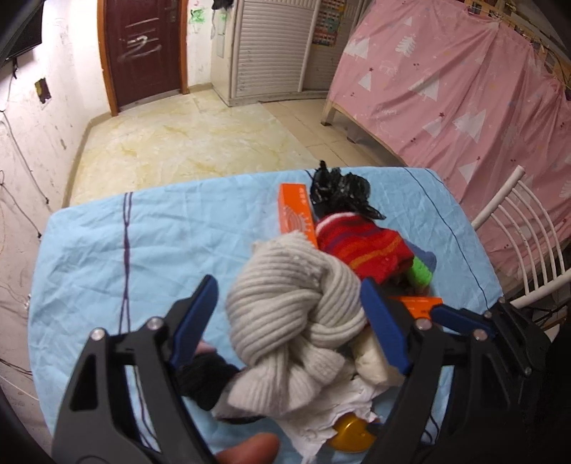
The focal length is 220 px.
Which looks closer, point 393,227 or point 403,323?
point 403,323

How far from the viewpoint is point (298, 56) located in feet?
5.434

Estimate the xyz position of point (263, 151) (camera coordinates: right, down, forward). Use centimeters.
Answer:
(-17.8, -51.6, 146.1)

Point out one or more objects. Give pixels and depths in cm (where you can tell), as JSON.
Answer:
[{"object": "knotted beige knit cloth", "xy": [296, 311], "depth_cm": 10.4}, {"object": "pink curtain", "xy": [463, 89]}, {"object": "white chair", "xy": [524, 228]}, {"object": "red striped knit", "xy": [360, 246], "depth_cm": 14.5}, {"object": "black plastic bag", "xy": [339, 189], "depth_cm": 18.7}, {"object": "blue-covered table", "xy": [149, 243], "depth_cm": 16.5}]

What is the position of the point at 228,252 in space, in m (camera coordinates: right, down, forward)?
(-0.049, 0.022, 0.176)

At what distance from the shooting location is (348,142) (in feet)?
5.662

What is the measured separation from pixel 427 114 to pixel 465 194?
0.547 m

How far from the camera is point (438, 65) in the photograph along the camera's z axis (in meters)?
0.837

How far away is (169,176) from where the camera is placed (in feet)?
3.978

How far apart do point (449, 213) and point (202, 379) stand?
1.141 feet

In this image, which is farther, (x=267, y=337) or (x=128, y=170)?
(x=128, y=170)

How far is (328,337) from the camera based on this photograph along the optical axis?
10.2 cm

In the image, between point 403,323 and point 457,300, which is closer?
point 403,323

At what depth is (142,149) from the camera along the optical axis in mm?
1318

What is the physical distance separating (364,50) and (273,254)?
175.3 centimetres

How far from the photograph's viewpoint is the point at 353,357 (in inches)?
4.61

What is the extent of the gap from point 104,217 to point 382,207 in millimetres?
306

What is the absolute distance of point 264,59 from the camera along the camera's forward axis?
1539 millimetres
